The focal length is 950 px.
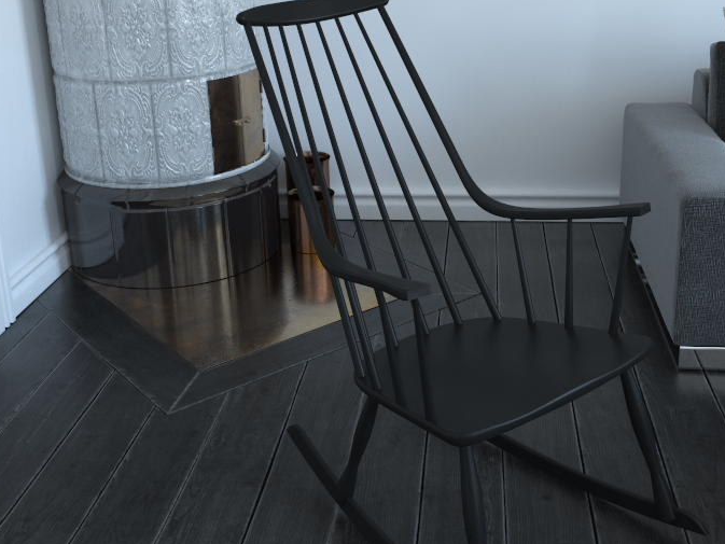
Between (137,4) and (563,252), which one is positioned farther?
(563,252)

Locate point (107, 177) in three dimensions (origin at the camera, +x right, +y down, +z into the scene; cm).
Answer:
(-82, -30, 301)

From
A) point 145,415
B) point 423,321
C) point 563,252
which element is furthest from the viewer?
point 563,252

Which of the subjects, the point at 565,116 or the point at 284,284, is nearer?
the point at 284,284

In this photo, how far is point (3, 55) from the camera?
2.81m

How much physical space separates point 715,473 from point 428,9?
191cm

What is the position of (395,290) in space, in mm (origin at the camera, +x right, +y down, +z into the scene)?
(52, 27, 1492)

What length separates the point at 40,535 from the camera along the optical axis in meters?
1.97

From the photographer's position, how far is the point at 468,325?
2.04 m

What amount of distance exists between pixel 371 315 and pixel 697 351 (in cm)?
93

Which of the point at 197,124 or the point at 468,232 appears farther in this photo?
the point at 468,232

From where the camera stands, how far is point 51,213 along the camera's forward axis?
318cm

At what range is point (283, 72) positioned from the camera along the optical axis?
348cm

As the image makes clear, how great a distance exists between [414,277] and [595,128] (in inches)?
36.0

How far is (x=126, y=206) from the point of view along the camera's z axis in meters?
3.00

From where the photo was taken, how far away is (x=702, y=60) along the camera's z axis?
129 inches

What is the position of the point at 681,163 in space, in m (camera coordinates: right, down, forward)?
(0.86, -0.29, 2.54)

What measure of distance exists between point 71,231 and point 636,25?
6.79 ft

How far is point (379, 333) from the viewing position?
2769 mm

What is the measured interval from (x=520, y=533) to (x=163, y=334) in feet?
4.20

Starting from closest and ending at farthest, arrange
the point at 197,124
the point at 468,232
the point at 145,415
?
the point at 145,415
the point at 197,124
the point at 468,232

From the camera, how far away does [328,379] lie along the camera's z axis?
2522 millimetres

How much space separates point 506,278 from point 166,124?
1.19 metres
